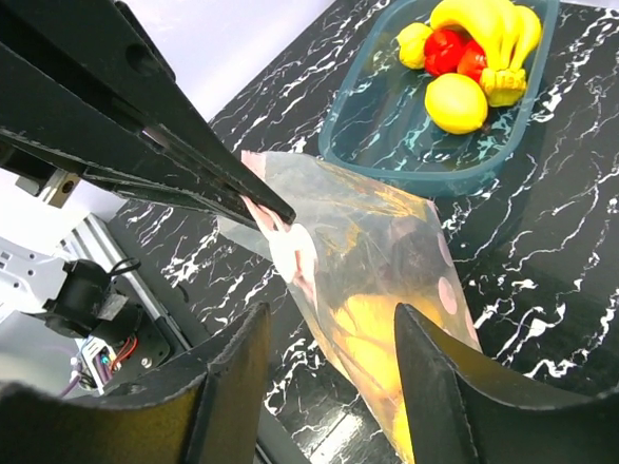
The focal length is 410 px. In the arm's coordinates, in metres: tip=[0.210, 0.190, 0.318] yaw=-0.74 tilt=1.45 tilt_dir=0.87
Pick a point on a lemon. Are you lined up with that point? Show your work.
Lemon: pixel (455, 99)
Spot straight below the gripper: (447, 440)
Error right in the image: about 0.077 m
Error up in the image: about 0.371 m
Image right, in the arm's axes = (cos(yaw), sin(yaw)) = (cos(-0.74), sin(-0.74)) = (0.738, -0.674)
Image up, in the arm's axes = (-sin(yaw), cos(yaw)) = (0.674, 0.738)
Move = error right * image right + error up * image up = 0.077 * (0.738, -0.674) + 0.371 * (0.674, 0.738) = (0.307, 0.222) m
Goal = tip + move = (0.210, 0.190) + (0.307, 0.222) = (0.517, 0.412) m
Length of the move = sqrt(0.307^2 + 0.222^2) = 0.379 m
Lined up (within 0.02 m)? 0.379 >= 0.02, so no
